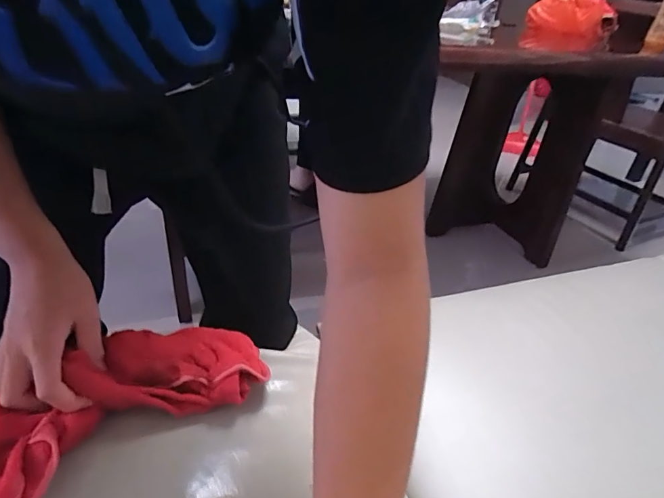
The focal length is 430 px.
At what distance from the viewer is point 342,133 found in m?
0.247

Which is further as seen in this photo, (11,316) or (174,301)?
(174,301)

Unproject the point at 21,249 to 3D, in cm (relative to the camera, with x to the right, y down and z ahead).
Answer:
(-26.8, 0.1, 36.8)

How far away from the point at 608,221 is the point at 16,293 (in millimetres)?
1925

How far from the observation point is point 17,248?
0.368 m

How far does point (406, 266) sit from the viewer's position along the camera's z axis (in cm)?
26.6

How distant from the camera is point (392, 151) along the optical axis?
241 millimetres

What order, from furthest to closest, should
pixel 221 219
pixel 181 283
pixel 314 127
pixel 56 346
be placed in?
pixel 181 283 → pixel 221 219 → pixel 56 346 → pixel 314 127

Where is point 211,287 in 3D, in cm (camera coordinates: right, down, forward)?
(-15.2, 4.9, 54.1)

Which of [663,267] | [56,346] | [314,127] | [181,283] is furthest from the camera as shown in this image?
[181,283]

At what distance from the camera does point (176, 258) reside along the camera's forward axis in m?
1.057

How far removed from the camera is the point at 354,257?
263mm

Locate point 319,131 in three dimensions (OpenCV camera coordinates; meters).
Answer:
(-0.007, -0.066, 0.249)

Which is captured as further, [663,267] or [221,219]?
[663,267]

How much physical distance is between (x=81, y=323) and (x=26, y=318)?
1.63 inches

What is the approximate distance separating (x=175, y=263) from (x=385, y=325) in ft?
2.950

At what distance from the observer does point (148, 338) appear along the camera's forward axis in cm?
42.1

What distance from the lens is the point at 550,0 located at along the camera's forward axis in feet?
4.514

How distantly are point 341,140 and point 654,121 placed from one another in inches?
94.76

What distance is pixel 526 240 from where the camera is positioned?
159.9 cm

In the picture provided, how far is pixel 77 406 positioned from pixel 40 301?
0.094 metres

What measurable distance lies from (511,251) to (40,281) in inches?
61.91

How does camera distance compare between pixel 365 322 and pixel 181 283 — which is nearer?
pixel 365 322
